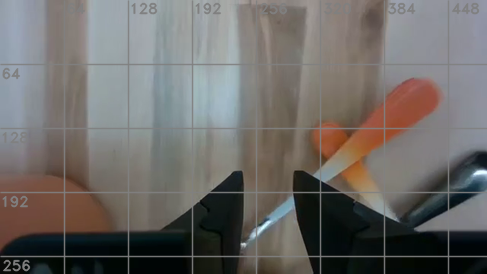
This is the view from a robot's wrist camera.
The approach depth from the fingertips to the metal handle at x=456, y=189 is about two centimetres.
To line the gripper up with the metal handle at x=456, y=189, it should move eleven centimetres to the right and two centimetres down.
